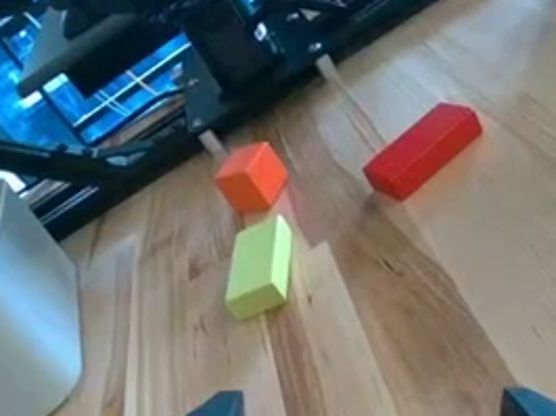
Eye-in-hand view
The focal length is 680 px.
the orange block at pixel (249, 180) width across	1.7 inches
